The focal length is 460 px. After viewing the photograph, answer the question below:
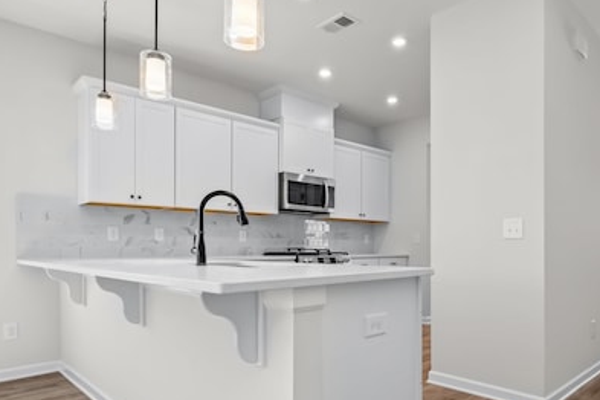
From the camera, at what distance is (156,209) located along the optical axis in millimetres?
4351

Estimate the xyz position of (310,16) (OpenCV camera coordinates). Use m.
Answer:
(0.10, -1.33, 3.49)

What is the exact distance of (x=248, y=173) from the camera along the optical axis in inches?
183

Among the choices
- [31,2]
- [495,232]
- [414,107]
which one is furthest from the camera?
[414,107]

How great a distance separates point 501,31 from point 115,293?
111 inches

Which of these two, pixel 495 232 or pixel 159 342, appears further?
pixel 495 232

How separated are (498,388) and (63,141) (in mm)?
3731

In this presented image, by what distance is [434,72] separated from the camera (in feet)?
11.1

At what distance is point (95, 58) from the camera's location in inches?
163

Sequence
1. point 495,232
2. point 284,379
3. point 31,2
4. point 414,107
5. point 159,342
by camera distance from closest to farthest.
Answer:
point 284,379
point 159,342
point 495,232
point 31,2
point 414,107

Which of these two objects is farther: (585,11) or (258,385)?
(585,11)

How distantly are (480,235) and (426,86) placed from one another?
2403 millimetres

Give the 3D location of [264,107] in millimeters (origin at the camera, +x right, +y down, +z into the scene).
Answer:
(-359, -994, 5199)

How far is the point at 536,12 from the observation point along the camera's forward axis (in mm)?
2784

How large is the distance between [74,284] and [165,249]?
112 centimetres

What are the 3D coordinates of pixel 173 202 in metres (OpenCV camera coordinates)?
(-1.07, 0.03, 4.12)

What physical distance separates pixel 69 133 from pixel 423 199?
13.0 ft

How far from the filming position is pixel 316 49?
405 centimetres

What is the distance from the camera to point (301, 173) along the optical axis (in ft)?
16.7

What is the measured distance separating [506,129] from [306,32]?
175 centimetres

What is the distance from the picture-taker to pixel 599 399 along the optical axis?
2.74 m

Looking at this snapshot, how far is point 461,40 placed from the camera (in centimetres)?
320
